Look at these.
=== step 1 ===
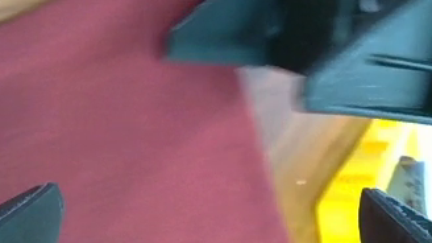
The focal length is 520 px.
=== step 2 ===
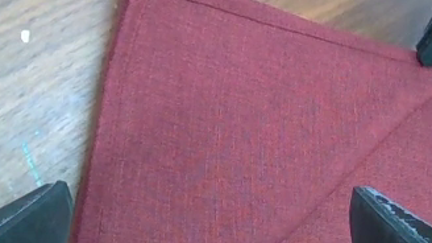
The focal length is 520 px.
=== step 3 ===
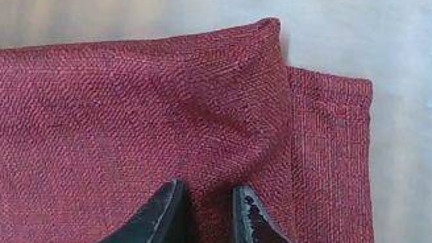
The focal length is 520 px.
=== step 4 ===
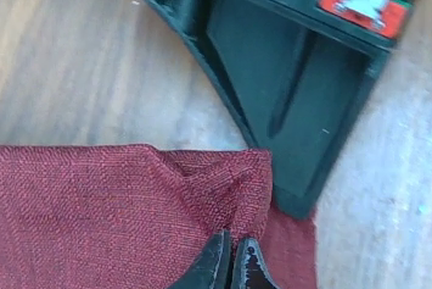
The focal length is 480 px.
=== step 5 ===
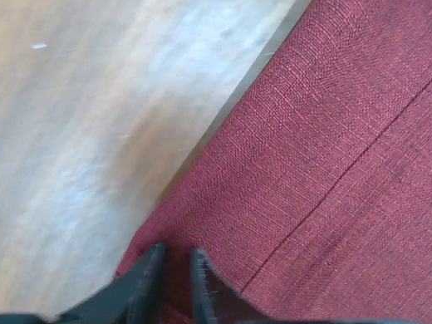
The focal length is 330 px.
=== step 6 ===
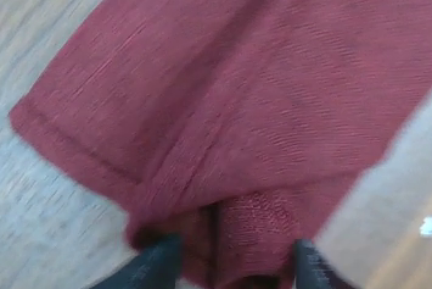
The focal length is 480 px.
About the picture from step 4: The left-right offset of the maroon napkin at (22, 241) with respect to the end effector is 8.3 centimetres to the left.
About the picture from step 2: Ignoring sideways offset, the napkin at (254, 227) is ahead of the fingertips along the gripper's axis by 5.7 centimetres.
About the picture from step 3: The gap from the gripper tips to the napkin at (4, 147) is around 6.9 centimetres.
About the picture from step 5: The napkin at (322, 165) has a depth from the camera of 14.2 centimetres.
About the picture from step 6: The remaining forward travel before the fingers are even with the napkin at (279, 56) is 4.3 centimetres.
